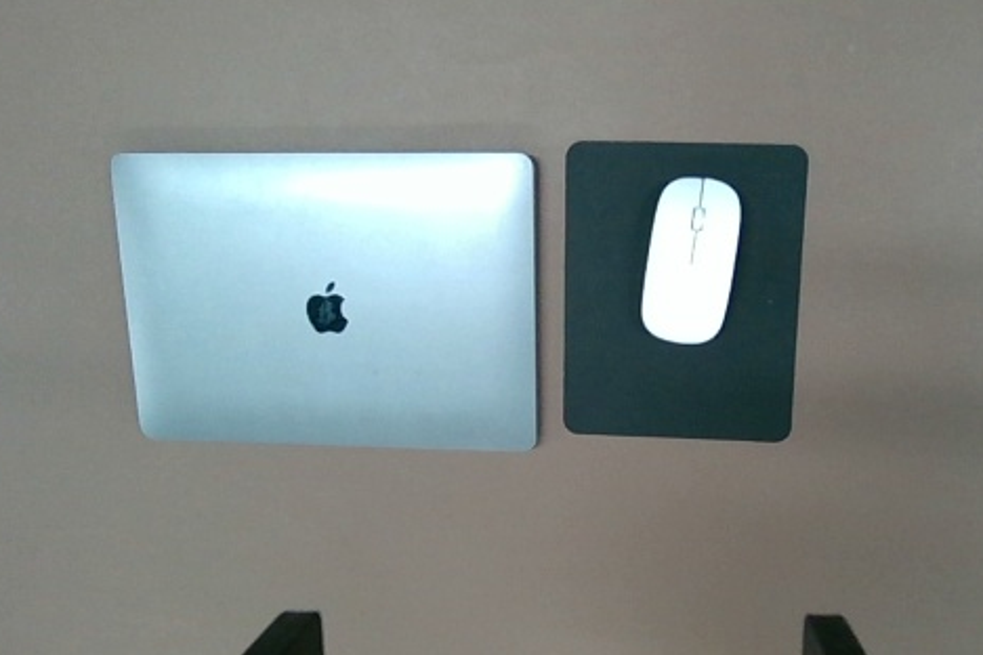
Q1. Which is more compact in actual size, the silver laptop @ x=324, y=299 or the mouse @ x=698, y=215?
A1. mouse

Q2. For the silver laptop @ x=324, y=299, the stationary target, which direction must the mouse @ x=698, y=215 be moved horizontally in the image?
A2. left

